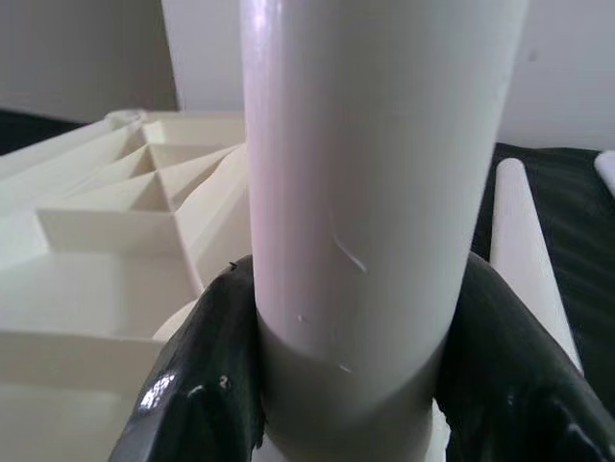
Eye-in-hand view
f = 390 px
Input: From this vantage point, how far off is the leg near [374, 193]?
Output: 5.2 cm
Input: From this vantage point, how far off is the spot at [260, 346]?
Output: 6.8 cm
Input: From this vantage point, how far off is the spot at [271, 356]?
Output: 6.6 cm
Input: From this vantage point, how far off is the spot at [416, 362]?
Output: 6.2 cm
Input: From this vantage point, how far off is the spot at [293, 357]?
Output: 6.3 cm
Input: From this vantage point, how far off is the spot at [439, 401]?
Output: 6.8 cm
